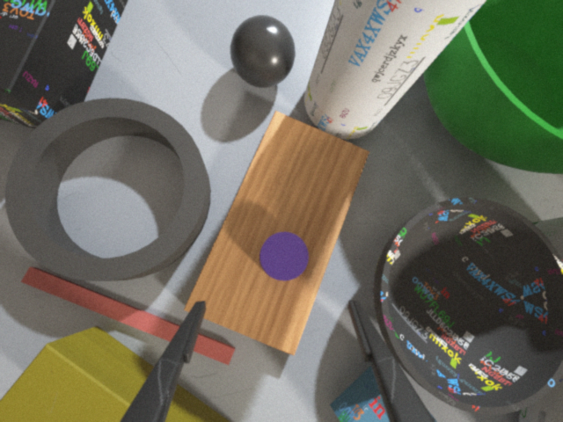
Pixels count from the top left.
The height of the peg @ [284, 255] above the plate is 12mm.
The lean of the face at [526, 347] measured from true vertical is 27°.
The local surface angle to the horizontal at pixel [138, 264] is 0°.
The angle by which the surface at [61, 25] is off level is 90°.
